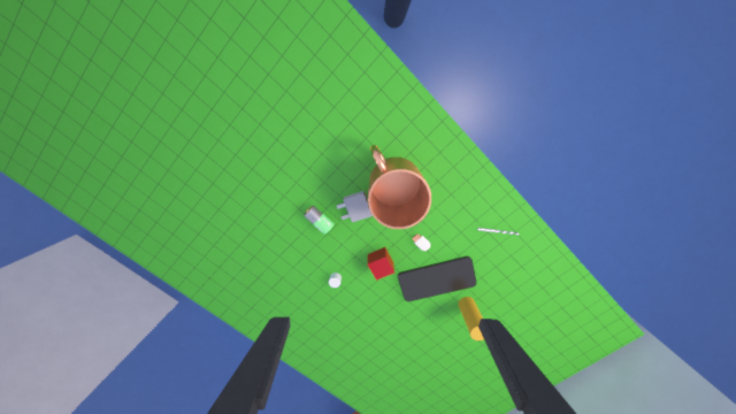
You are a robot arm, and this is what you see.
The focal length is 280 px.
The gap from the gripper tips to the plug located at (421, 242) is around 16 inches.
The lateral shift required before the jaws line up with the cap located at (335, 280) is 3 inches left.
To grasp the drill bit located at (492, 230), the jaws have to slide right.
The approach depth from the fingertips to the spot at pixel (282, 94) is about 15 inches.
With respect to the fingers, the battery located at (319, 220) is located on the left.
